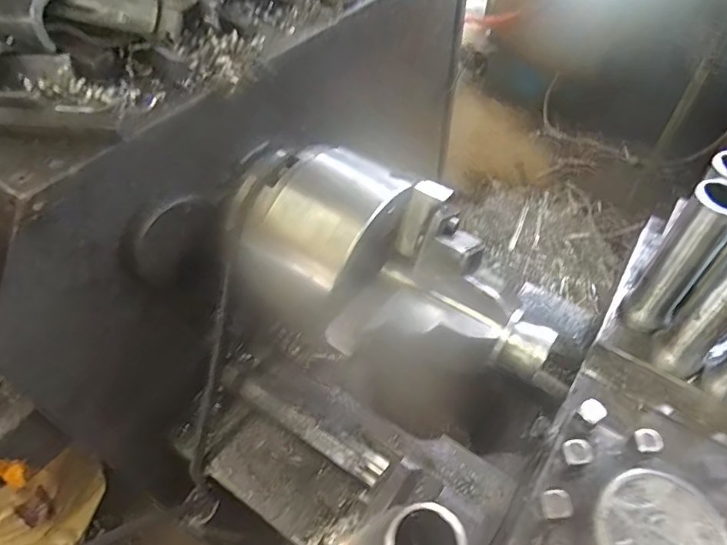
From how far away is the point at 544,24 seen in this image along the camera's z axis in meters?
2.208

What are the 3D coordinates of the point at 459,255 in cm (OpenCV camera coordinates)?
(9.2, -1.6, 47.3)

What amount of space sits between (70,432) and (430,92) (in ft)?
2.333

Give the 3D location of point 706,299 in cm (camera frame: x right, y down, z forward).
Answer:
(33.9, 2.6, 46.8)

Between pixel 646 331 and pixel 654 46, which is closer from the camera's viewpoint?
pixel 646 331

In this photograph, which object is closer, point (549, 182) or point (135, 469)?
point (135, 469)

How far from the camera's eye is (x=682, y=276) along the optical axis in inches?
20.09

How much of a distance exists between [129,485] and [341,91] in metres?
1.154

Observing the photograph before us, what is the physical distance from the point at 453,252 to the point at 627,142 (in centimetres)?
206.7

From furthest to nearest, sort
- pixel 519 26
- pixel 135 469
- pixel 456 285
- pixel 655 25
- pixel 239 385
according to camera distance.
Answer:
pixel 519 26 → pixel 655 25 → pixel 135 469 → pixel 239 385 → pixel 456 285

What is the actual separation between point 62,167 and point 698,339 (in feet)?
2.021

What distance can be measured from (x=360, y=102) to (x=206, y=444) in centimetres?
51.2

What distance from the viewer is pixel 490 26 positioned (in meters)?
2.397

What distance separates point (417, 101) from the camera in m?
0.856

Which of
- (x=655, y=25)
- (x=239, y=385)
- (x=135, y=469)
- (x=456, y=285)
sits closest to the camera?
(x=456, y=285)

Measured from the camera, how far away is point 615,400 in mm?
541

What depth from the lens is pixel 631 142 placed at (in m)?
2.130

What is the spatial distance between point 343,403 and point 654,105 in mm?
2107

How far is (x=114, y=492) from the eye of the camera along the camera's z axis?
51.67 inches

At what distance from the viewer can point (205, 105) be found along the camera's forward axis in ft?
1.599

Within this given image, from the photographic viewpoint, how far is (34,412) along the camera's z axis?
524 millimetres

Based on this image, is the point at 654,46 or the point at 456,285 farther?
the point at 654,46

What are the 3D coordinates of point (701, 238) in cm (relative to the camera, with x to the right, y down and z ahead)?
(34.0, -3.5, 47.6)
